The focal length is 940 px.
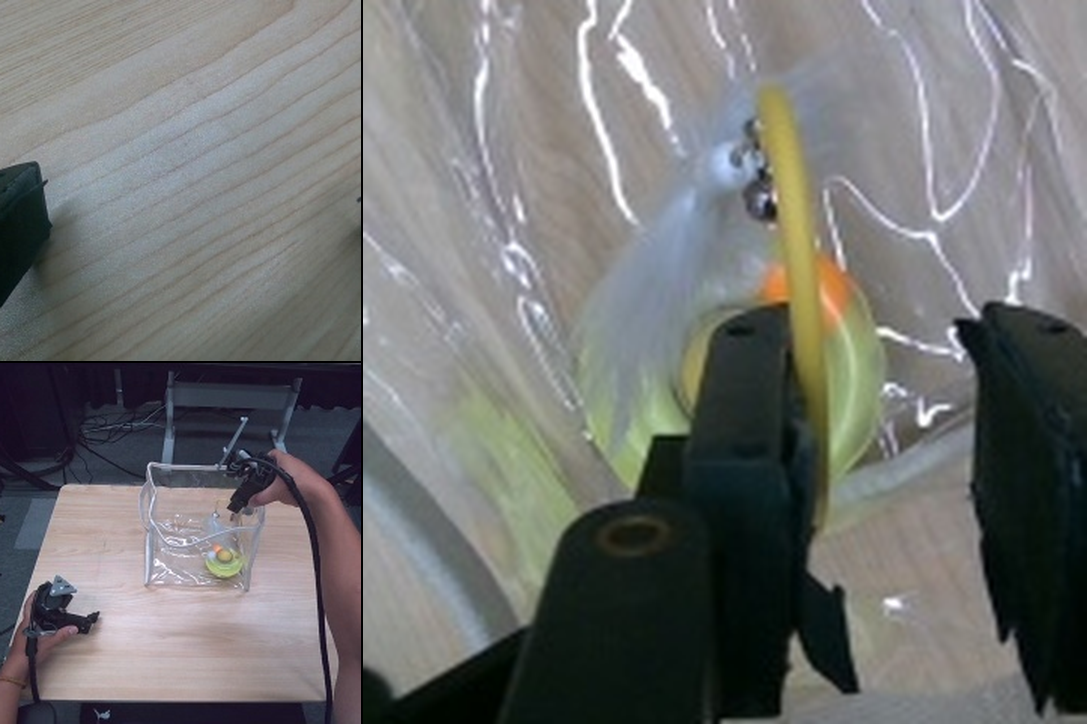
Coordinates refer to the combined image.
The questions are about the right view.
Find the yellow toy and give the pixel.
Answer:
(813,368)

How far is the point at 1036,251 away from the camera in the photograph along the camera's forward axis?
1.047 ft

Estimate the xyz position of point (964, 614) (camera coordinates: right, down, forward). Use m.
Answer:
(0.085, 0.089, 0.328)

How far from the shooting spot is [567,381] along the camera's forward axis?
31.4cm

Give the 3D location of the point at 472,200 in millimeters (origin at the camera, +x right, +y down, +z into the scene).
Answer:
(-80, -52, 307)

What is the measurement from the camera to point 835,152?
312 millimetres

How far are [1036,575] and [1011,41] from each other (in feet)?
0.895

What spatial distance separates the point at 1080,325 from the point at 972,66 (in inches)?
3.88

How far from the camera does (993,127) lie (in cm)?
31.4

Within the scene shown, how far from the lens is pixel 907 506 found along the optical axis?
32.4cm

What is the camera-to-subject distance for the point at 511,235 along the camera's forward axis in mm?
309

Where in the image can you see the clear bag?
(610,36)

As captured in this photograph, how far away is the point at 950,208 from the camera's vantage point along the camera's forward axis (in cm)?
31.6

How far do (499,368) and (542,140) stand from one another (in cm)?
7.5

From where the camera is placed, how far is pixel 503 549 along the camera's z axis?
1.040ft
